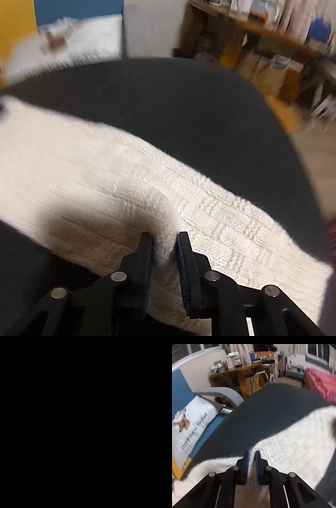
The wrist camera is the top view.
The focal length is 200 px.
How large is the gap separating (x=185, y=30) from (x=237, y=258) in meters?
1.23

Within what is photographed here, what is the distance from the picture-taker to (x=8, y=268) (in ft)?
0.30

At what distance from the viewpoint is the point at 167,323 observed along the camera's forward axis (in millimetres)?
91

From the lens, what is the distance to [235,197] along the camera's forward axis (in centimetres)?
15.3

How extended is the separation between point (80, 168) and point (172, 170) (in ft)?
0.24

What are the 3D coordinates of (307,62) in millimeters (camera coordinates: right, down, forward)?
(688, -544, 686)

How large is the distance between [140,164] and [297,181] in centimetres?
16.0

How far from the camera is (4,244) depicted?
0.10 metres

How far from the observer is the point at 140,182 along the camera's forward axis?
144 millimetres

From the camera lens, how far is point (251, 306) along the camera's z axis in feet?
0.20

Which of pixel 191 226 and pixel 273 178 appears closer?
pixel 191 226

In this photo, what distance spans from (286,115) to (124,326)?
946 mm

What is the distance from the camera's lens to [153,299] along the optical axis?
97 mm

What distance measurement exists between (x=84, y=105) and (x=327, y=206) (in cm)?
115.0

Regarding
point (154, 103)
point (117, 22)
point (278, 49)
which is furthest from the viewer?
point (278, 49)

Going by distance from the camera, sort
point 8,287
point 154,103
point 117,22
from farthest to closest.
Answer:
point 117,22 → point 154,103 → point 8,287

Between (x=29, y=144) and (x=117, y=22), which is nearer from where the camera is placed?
(x=29, y=144)

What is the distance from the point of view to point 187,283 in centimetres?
7.2

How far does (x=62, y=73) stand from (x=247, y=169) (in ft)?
0.95

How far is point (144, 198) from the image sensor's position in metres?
0.13

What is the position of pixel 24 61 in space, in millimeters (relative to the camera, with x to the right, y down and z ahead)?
(-484, -387, 464)

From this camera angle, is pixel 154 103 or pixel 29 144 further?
pixel 154 103

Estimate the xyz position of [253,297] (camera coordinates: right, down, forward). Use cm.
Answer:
(3.7, 5.3, 6.4)
